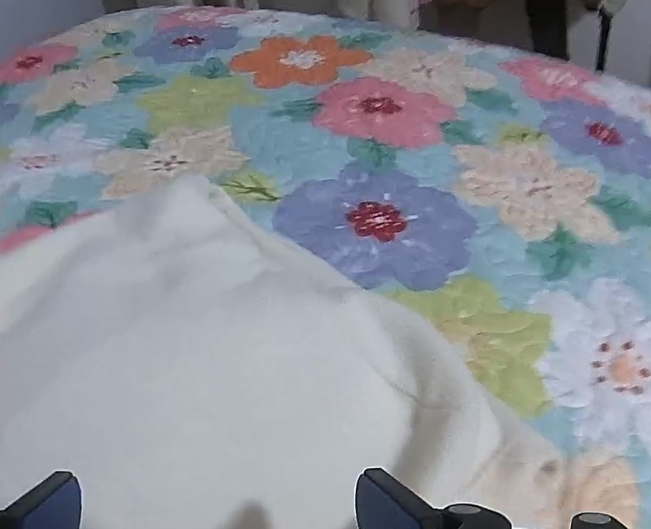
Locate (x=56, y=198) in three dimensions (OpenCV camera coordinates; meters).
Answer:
(-0.245, -0.067, 0.511)

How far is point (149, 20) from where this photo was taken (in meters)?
0.92

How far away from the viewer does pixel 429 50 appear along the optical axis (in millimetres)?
758

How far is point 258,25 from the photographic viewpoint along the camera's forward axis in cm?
86.1

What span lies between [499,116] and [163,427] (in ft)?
1.68

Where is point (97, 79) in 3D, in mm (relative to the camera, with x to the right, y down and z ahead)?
(-290, -255, 727)

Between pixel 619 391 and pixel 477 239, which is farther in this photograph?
pixel 477 239

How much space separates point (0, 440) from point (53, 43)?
0.86 metres

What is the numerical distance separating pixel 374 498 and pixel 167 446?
126 millimetres

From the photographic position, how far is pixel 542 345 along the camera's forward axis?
1.211 ft

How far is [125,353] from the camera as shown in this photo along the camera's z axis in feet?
0.82

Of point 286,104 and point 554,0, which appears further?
point 554,0

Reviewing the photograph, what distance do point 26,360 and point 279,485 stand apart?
0.14m

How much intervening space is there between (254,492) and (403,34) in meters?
0.75

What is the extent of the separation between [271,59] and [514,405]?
56.7cm

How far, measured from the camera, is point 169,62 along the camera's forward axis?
0.75 meters

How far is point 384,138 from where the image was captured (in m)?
0.56

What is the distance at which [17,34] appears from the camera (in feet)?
4.01

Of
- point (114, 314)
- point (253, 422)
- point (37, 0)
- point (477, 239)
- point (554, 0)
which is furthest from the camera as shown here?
point (37, 0)

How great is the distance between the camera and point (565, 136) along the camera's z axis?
1.924 feet

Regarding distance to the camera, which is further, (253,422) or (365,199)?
(365,199)

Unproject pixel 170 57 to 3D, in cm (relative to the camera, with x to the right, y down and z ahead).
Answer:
(-20.1, -29.1, 76.8)

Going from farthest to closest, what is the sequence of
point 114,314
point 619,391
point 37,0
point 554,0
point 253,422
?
point 37,0 > point 554,0 > point 619,391 > point 114,314 > point 253,422
